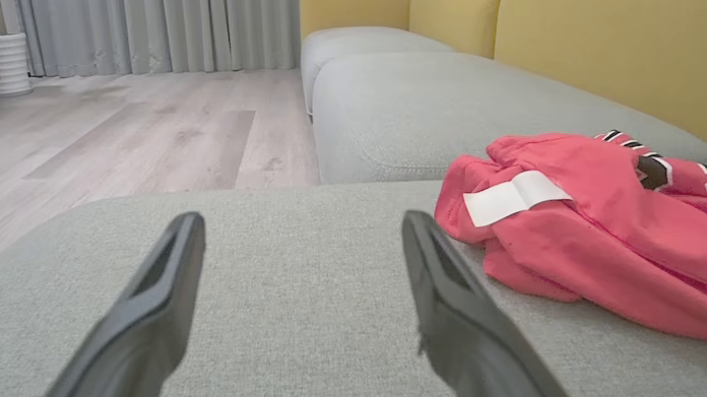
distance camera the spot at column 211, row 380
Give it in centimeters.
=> 25.1 cm
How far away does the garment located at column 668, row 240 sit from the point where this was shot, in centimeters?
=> 27.9 cm
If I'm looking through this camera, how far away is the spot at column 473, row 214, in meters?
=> 0.323 m
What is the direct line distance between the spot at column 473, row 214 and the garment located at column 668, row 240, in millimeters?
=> 103 mm
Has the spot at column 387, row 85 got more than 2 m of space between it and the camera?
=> nope
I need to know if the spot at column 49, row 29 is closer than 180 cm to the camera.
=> nope
